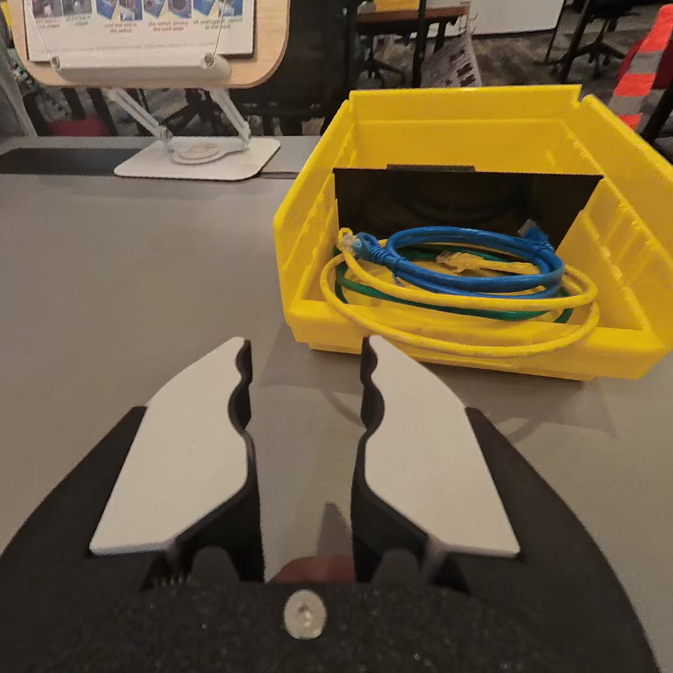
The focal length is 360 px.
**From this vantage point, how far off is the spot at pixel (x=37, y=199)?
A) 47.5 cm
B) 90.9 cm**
A

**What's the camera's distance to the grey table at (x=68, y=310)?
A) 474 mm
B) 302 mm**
B

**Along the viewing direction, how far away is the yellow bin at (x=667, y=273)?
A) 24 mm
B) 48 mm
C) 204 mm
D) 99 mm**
C

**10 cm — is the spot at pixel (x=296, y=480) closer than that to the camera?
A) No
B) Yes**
A

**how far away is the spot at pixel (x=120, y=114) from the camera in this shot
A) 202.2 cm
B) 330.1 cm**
B

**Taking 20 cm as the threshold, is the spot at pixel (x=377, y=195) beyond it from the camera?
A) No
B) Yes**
B

